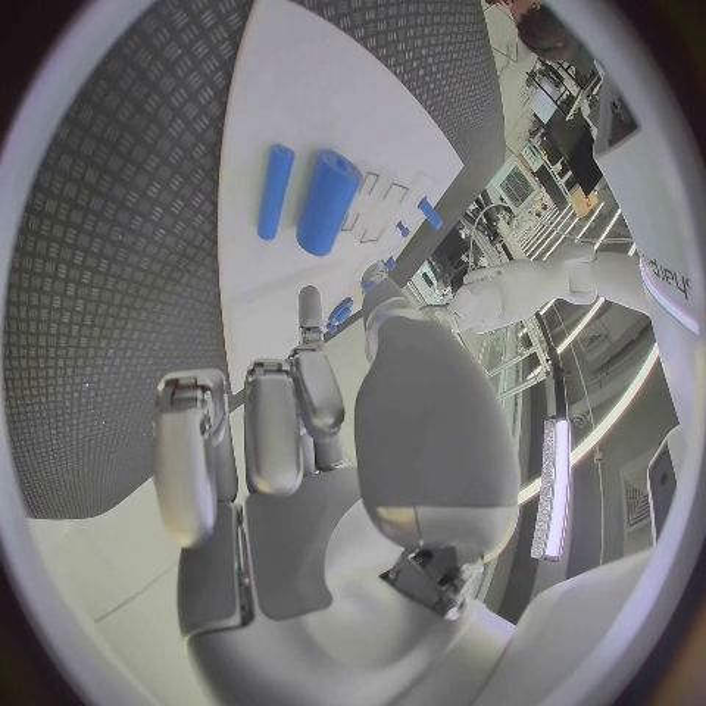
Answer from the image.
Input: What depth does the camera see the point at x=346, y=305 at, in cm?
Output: roughly 40.1 cm
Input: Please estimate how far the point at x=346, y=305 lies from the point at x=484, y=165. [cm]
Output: roughly 44.6 cm
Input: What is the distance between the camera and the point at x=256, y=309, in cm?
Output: roughly 20.4 cm
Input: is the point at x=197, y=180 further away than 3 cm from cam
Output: yes
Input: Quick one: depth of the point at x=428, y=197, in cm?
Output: roughly 28.0 cm
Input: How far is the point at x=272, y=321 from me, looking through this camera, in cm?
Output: roughly 24.9 cm
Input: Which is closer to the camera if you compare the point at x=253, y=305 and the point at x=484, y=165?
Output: the point at x=253, y=305
